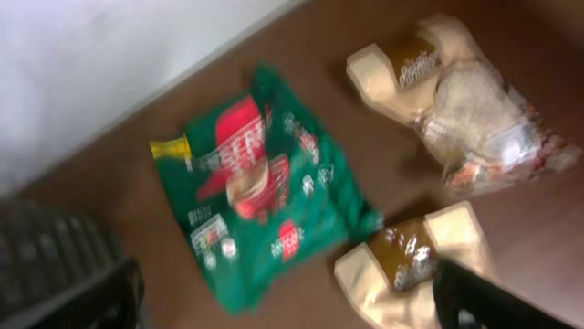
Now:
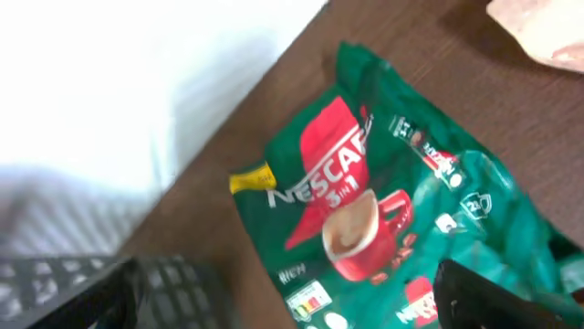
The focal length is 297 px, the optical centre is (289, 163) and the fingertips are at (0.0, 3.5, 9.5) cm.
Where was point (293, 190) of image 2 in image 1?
[205, 157]
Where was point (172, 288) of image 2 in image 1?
[76, 233]
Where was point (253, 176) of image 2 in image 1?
[172, 146]
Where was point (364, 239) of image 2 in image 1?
[257, 188]
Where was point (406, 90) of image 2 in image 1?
[296, 100]
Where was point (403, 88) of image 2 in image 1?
[296, 99]
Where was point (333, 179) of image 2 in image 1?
[238, 152]
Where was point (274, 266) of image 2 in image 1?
[183, 210]
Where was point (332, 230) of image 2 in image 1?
[235, 184]
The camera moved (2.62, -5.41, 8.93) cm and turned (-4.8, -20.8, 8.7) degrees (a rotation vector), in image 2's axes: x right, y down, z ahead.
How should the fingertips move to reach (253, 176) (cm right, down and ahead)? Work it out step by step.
Match in image 1: (172, 146)
Lens distortion: small
Corrected for the turn = (172, 146) rotated by (4.8, 20.8, -8.7) degrees = (282, 132)
Disparity in y = 132 - 176 = -44 px
Pixels from centre = 132 - 163 = -31 px
Depth = (focal length * move down - pixels from centre * move ahead) / disparity = (297 * (-5.41) - (-31) * 8.93) / (-44) = (-1606.77 - (-276.83)) / (-44) = -1329.94 / (-44) = 30.2 cm
Right of the camera = (x - centre x) * depth / focal length = (253 - 289) * 30.2 / 297 = -3.7 cm
Down from the camera = (y - centre y) * depth / focal length = (176 - 163) * 30.2 / 297 = 1.3 cm
From the fingertips = (right, down, depth) - fingertips = (-3.7, 1.3, 30.2) - (0.0, 3.5, 9.5) = (-3.7, -2.2, 20.7) cm
Between the fingers? no
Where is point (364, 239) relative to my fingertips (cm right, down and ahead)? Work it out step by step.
Match in image 1: (257, 188)
Lens distortion: small
Corrected for the turn = (257, 188) rotated by (4.8, 20.8, -8.7) degrees = (369, 159)
Disparity in y = 159 - 239 = -80 px
Pixels from centre = 159 - 163 = -4 px
Depth = (focal length * move down - pixels from centre * move ahead) / disparity = (297 * (-5.41) - (-4) * 8.93) / (-80) = (-1606.77 - (-35.72)) / (-80) = -1571.05 / (-80) = 19.6 cm
Right of the camera = (x - centre x) * depth / focal length = (364 - 289) * 19.6 / 297 = 4.9 cm
Down from the camera = (y - centre y) * depth / focal length = (239 - 163) * 19.6 / 297 = 5.0 cm
From the fingertips = (right, down, depth) - fingertips = (4.9, 5.0, 19.6) - (0.0, 3.5, 9.5) = (4.9, 1.5, 10.1) cm
Between the fingers? no
